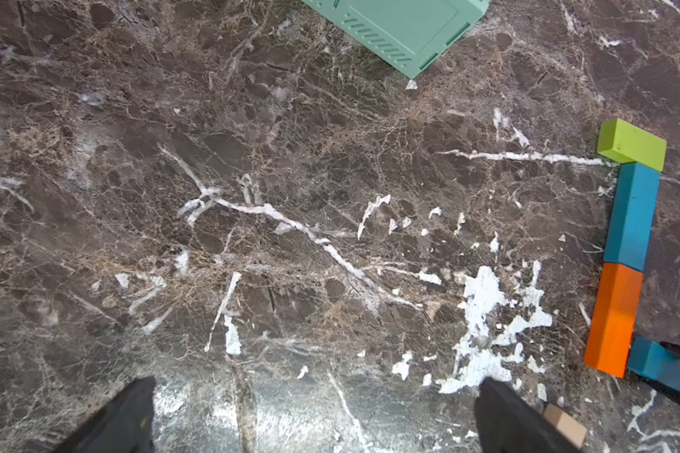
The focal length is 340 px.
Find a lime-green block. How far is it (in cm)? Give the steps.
Pixel: (625, 143)
Opposite edges: (599, 136), (665, 151)
Apparent size = √((665 - 599)² + (151 - 136)²) = 68 px
Actual size ≈ 6.4 cm
Depth = focal length · actual size / apparent size = 340 · 6.4 / 68 = 32.0 cm
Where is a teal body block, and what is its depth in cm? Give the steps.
Pixel: (635, 197)
Opposite edges: (623, 264), (641, 164)
Apparent size = √((641 - 623)² + (264 - 164)²) = 102 px
Actual size ≈ 8.9 cm
Depth = focal length · actual size / apparent size = 340 · 8.9 / 102 = 29.7 cm
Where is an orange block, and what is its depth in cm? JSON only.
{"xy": [615, 310], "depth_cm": 29.3}
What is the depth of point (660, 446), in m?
0.311
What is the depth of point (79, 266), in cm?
22.5
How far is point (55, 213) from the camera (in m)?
0.225
